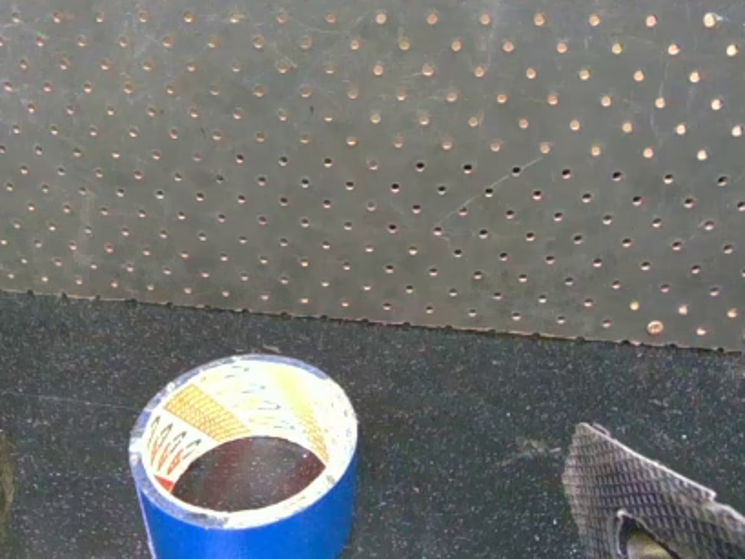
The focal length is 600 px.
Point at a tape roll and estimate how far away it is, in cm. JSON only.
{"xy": [254, 399], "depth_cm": 27.4}
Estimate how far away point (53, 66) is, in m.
0.346
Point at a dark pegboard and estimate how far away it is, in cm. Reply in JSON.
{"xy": [505, 130], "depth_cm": 31.3}
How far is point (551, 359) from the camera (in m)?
0.344
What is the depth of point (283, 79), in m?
0.324
